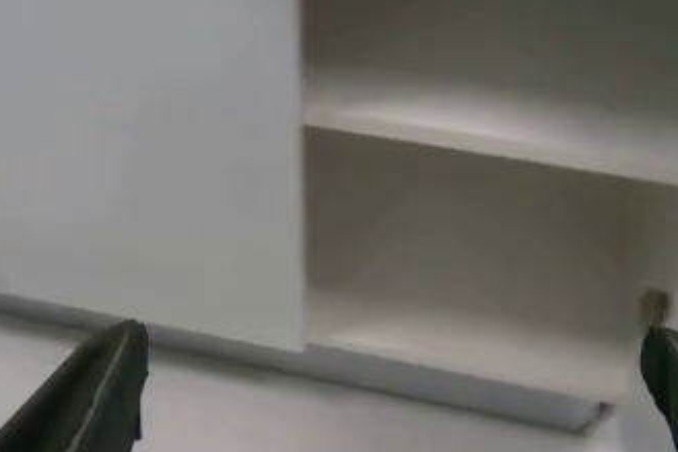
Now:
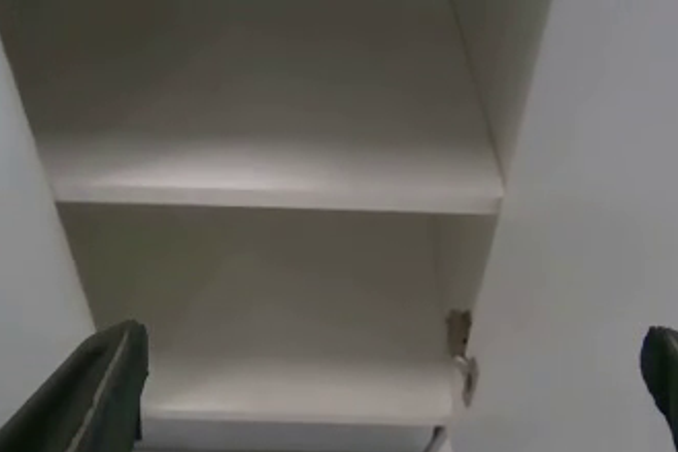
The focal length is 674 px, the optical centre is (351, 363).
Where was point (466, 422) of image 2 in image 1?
[641, 404]
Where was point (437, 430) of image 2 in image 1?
[603, 407]
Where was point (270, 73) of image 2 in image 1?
[510, 28]
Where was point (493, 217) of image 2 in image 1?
out of view
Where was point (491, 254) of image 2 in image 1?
out of view
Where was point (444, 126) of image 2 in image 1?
out of view
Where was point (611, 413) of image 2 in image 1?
out of view
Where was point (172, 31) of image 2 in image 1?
out of view
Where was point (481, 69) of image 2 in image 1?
out of view
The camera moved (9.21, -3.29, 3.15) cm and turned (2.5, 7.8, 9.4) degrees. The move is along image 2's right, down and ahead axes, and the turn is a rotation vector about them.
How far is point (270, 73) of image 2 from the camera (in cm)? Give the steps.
In image 1: (510, 28)
Lens distortion: small
With the camera's turn undone = (510, 28) rotated by (-2.5, -7.8, -9.4) degrees = (362, 56)
Shift in x = 362 − 270 = 92 px
Pixels from centre = 362 − 351 = 11 px
Depth = (focal length × move right − pixels from centre × move ahead) / shift = (674 × 9.21 − 11 × 3.15) / 92 = (6207.54 − 34.65) / 92 = 6172.89 / 92 = 67.1 cm
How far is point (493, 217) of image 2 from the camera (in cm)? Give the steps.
In image 1: out of view, so can't triangulate
Depth by eye ≈ 58.1 cm
